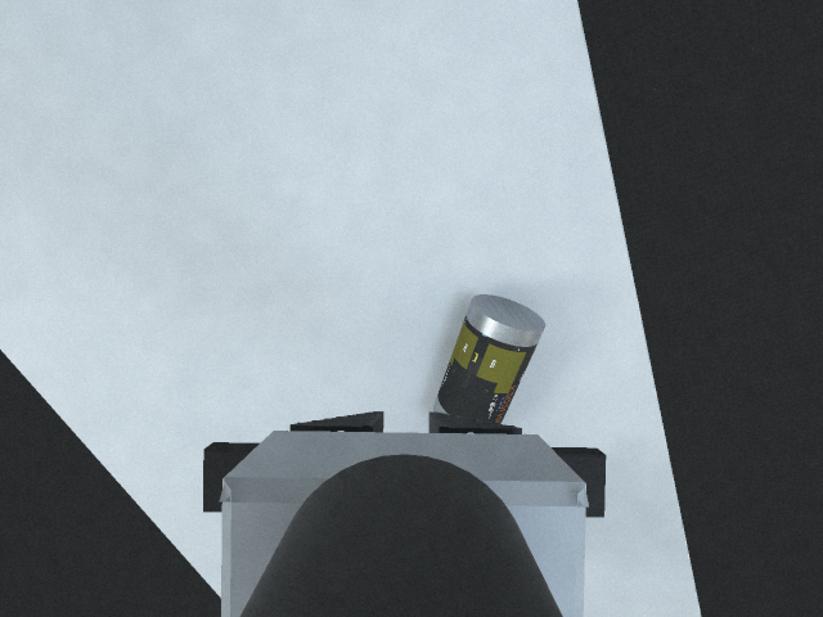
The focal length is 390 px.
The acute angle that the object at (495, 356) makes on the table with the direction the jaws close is 76 degrees.
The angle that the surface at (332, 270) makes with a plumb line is 90 degrees.
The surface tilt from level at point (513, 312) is 90 degrees.
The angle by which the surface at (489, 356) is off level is 17 degrees.
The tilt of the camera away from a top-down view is 24 degrees.
